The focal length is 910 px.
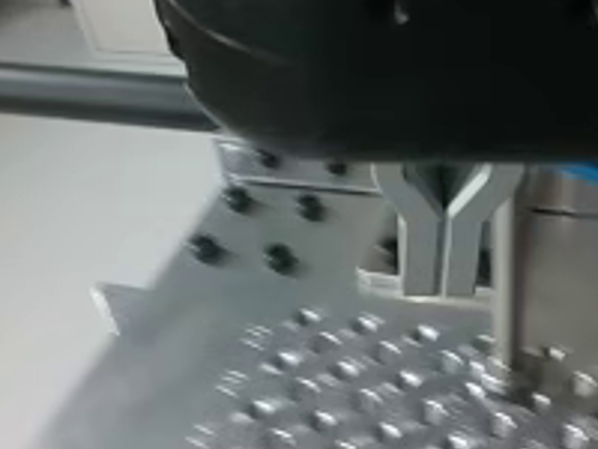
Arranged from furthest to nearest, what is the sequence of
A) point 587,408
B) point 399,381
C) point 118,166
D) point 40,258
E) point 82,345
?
point 118,166 > point 40,258 > point 82,345 > point 399,381 > point 587,408

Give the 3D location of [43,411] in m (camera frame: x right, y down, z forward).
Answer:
(-0.346, 0.254, 1.270)

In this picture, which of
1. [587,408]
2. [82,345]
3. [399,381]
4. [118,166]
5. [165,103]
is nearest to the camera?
[587,408]

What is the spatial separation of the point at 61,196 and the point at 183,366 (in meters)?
1.417

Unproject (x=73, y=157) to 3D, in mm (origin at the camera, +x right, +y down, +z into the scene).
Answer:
(-422, -126, 1743)

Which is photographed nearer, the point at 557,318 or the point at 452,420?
the point at 452,420

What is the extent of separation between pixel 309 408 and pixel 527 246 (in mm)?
99

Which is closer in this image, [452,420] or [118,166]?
[452,420]

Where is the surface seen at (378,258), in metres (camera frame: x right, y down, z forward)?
(0.027, 0.012, 0.312)

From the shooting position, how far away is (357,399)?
0.273 metres

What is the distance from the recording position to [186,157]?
1.680m

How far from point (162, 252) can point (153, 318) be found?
118.3 centimetres

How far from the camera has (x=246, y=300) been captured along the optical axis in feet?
1.028

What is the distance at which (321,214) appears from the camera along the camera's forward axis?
1.130 feet

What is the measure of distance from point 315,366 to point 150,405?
5.1 centimetres

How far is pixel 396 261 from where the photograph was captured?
307 mm

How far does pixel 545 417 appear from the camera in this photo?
255mm

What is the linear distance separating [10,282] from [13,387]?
0.759 feet

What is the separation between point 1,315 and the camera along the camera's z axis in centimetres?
143.9

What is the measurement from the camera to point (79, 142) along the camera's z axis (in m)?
1.776

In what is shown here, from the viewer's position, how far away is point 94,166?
5.606 feet

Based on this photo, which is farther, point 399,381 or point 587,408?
point 399,381

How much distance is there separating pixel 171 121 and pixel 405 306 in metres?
0.240
